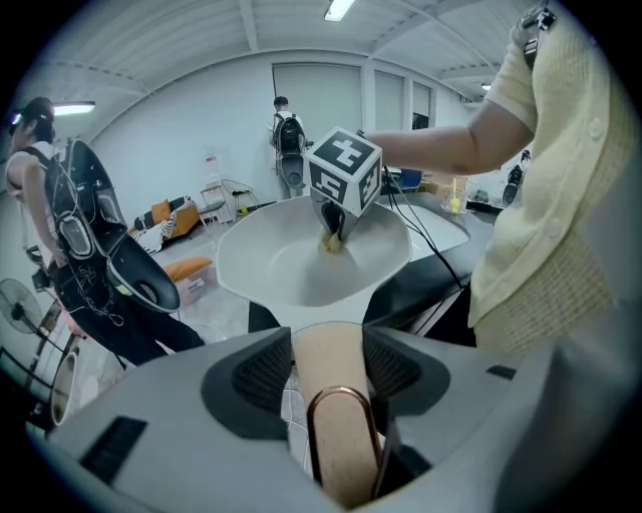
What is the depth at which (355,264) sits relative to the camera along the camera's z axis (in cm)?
28.7

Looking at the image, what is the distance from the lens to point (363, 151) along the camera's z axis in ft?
0.50

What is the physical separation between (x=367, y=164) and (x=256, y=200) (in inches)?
116.67

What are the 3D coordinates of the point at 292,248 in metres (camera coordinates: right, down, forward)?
(-0.073, -0.012, 0.343)

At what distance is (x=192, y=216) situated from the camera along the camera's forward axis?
2236 mm

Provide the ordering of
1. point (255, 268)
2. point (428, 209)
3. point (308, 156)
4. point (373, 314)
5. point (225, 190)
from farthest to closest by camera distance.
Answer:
point (225, 190)
point (428, 209)
point (255, 268)
point (373, 314)
point (308, 156)

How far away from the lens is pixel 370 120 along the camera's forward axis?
2326mm

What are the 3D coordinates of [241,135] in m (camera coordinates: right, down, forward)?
(-1.384, -1.978, 1.952)

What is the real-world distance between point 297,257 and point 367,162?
230mm

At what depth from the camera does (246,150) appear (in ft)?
6.92

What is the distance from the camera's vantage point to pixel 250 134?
199.2 cm

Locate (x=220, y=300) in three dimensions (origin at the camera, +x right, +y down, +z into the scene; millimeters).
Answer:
(-927, 409, 1163)

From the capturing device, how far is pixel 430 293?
0.23 m

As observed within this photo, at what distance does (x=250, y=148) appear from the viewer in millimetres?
2114

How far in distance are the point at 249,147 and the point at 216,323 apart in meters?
2.63

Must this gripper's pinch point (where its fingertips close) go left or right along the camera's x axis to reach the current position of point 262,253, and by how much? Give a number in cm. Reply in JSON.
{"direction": "left", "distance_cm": 13.5}

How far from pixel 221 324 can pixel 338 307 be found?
4.453ft

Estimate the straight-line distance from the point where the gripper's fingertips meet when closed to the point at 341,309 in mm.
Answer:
17

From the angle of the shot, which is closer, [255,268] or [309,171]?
[309,171]

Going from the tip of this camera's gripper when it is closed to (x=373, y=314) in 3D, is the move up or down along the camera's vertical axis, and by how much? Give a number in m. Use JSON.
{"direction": "down", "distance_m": 0.036}

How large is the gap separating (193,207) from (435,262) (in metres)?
3.46

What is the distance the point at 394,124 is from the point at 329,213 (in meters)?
3.81

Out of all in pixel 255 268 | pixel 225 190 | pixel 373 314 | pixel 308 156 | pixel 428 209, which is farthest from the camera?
pixel 225 190

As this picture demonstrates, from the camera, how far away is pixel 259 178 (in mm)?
2432

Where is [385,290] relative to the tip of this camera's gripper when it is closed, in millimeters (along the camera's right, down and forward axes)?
(95, 7, 132)

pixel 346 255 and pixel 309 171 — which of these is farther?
pixel 346 255

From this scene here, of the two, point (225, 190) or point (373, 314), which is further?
point (225, 190)
